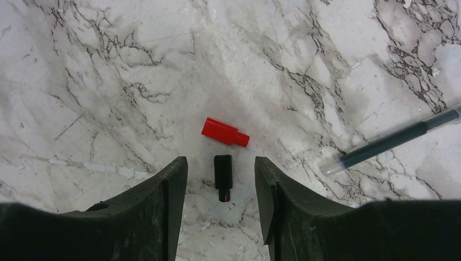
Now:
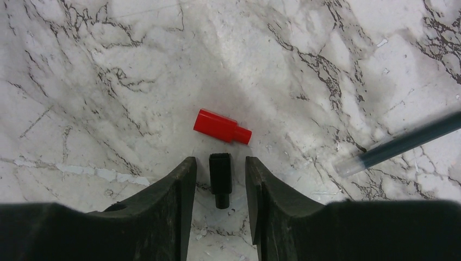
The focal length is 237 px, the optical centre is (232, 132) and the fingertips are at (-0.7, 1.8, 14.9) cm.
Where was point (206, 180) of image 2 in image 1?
[210, 178]
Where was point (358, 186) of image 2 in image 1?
[340, 184]
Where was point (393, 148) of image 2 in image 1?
[368, 151]
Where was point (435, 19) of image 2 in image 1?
[397, 47]
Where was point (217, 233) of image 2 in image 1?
[219, 225]
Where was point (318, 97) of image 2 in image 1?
[305, 108]
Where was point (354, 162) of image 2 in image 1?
[336, 163]
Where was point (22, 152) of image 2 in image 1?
[55, 152]
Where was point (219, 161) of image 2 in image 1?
[222, 161]
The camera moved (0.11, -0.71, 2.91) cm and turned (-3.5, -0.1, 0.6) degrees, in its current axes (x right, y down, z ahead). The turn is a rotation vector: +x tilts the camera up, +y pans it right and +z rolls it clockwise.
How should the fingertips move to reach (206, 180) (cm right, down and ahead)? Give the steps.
Match in image 1: (210, 178)
Lens distortion: small
With the camera's turn undone = (210, 178) rotated by (3.5, 0.1, -0.6) degrees = (211, 163)
Disparity in y = 163 - 180 = -17 px
Pixels from centre = 163 - 132 = 31 px
Depth = (focal length × move down - pixels from centre × move ahead) / disparity = (237 × (-0.71) - 31 × 2.91) / (-17) = (-168.27 - 90.21) / (-17) = -258.48 / (-17) = 15.2 cm
Right of the camera = (x - centre x) × depth / focal length = (206 - 232) × 15.2 / 237 = -1.7 cm
Down from the camera = (y - centre y) × depth / focal length = (180 - 132) × 15.2 / 237 = 3.1 cm
Offset = (right, down, depth) - fingertips = (-1.7, 3.1, 15.2) - (-0.7, 1.8, 14.9) = (-1.0, 1.3, 0.3) cm
If I closed now, would that point be between the fingertips? maybe
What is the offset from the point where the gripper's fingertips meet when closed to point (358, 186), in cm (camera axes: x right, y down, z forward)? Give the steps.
Match in image 1: (340, 184)
Lens distortion: small
With the camera's turn undone = (340, 184) rotated by (3.5, 0.1, -0.6) degrees = (340, 168)
Disparity in x = 340 - 358 = -18 px
Pixels from centre = 340 - 232 = 108 px
Depth = (focal length × move right - pixels from centre × move ahead) / disparity = (237 × 0.11 - 108 × 2.91) / (-18) = (26.07 - 314.28) / (-18) = -288.21 / (-18) = 16.0 cm
Right of the camera = (x - centre x) × depth / focal length = (358 - 232) × 16.0 / 237 = 8.5 cm
Down from the camera = (y - centre y) × depth / focal length = (186 - 132) × 16.0 / 237 = 3.6 cm
Offset = (right, down, depth) - fingertips = (8.5, 3.6, 16.0) - (-0.7, 1.8, 14.9) = (9.2, 1.8, 1.1) cm
If I closed now, would that point be between the fingertips? no
